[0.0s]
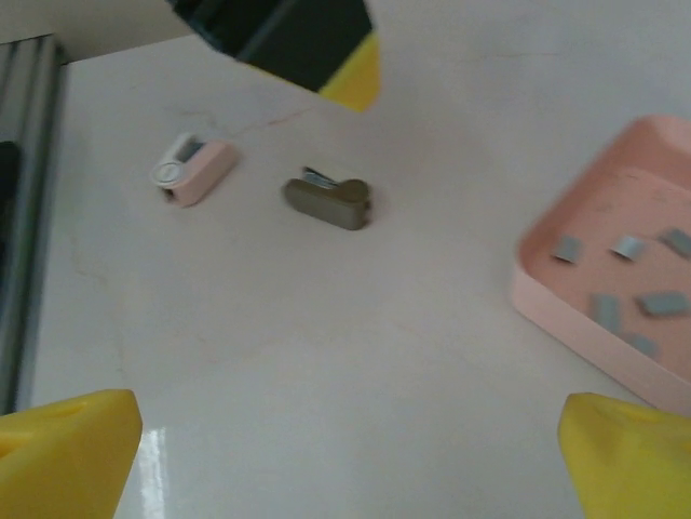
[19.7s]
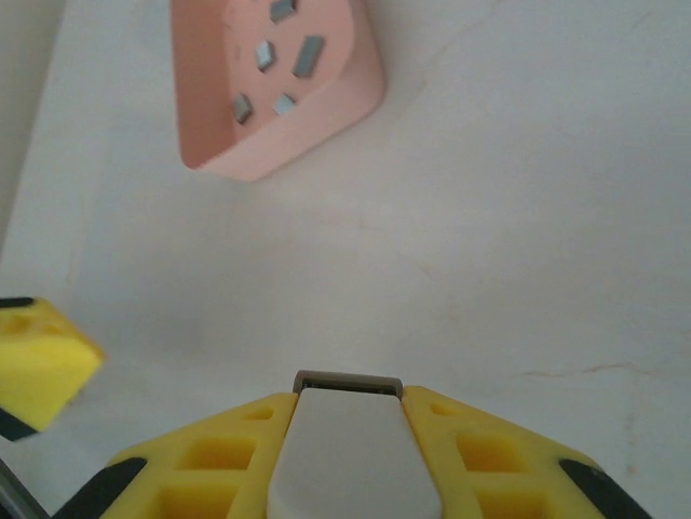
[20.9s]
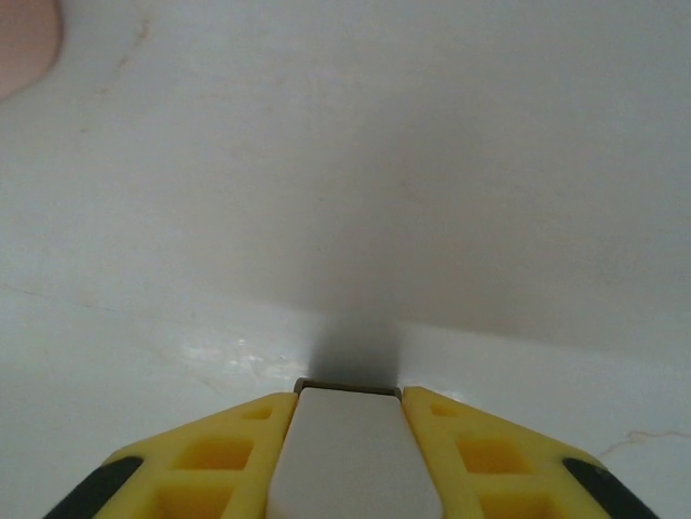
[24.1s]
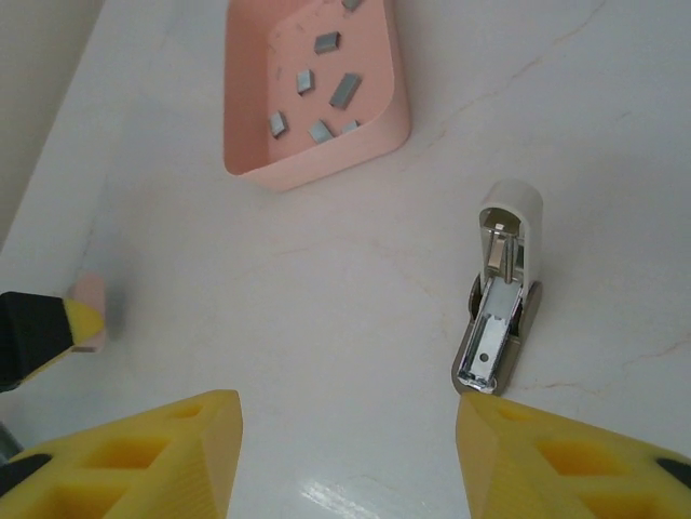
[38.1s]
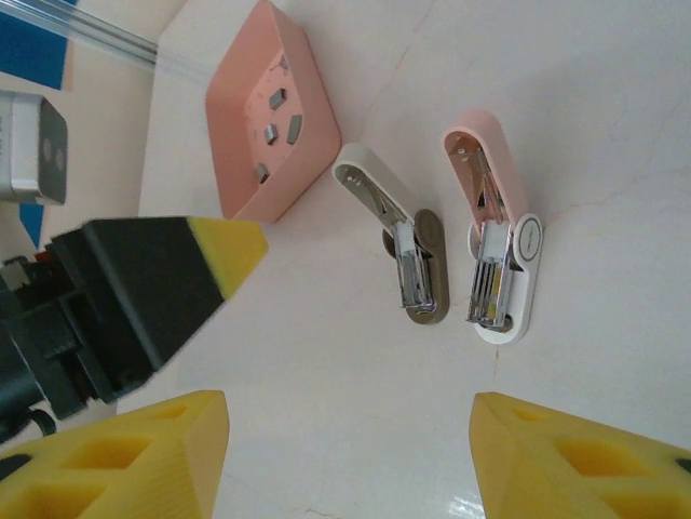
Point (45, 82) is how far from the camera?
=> Approx. 71.7 cm
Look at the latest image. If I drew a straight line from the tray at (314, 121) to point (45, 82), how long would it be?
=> Approx. 66.2 cm
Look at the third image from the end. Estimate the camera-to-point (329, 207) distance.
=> Approx. 10.8 cm
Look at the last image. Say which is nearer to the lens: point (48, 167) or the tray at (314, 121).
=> Point (48, 167)
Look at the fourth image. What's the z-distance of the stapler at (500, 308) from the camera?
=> Approx. 19.9 cm
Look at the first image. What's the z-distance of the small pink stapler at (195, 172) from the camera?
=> Approx. 32.0 cm
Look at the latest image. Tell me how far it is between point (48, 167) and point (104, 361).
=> Approx. 9.1 cm
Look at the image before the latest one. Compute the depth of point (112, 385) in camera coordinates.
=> Approx. 36.2 cm
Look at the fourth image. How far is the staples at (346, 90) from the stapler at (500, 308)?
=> Approx. 19.1 cm
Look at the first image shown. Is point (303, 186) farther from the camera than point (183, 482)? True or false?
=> True
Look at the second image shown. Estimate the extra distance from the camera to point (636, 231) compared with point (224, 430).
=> Approx. 8.5 cm
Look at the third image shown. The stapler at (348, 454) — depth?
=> Approx. 6.3 cm
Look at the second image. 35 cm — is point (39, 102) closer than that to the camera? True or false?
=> False
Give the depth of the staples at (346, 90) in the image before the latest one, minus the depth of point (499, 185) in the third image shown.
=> 20.2 cm
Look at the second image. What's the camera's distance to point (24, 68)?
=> Approx. 58.7 cm
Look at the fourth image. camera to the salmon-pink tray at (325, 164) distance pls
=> Approx. 27.8 cm
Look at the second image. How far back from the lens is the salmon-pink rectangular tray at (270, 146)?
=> Approx. 23.7 cm
